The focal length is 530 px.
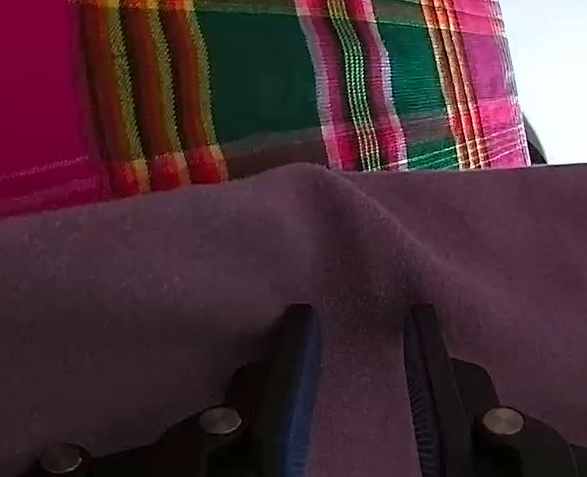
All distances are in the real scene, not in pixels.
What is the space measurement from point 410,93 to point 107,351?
5.07 inches

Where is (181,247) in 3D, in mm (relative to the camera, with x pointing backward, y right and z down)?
(-105, -23, 2)

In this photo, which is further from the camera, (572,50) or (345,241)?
(572,50)

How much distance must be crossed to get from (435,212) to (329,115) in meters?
0.04

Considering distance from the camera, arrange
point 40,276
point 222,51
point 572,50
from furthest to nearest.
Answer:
point 572,50 → point 222,51 → point 40,276

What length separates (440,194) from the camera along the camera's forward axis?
0.449 feet

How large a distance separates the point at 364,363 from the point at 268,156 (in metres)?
0.06

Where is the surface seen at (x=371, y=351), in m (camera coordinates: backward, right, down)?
(-0.133, 0.020, 0.029)

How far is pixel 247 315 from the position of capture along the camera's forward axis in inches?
4.44

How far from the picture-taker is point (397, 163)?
161 millimetres

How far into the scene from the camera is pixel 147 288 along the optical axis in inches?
3.94

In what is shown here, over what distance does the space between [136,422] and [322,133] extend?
0.09m

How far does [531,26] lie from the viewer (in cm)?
111.7

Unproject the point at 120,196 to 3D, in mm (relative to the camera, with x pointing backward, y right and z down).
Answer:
(-96, -33, -7)

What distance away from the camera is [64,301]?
0.290ft

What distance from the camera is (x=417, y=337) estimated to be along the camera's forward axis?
0.11 m

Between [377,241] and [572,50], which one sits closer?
[377,241]

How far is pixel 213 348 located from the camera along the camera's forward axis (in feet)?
0.36

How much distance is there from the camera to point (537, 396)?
121 millimetres

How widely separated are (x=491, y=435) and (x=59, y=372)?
0.07 meters

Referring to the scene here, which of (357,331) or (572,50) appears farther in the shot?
(572,50)

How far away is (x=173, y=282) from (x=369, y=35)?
102 mm

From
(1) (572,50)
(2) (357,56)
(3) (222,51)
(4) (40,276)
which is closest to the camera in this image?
(4) (40,276)
